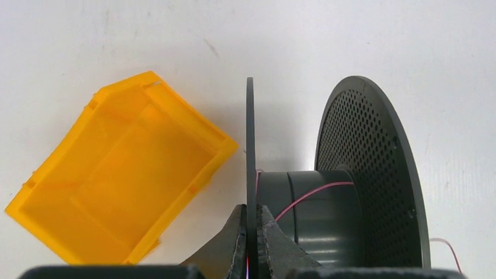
With pixel x increasing to the right, is the dark grey two-flanged spool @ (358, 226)'s x-coordinate minus the image centre's x negative or positive?
=> positive
If you stood in front of the camera looking at it, would the dark grey two-flanged spool be on your left?
=> yes
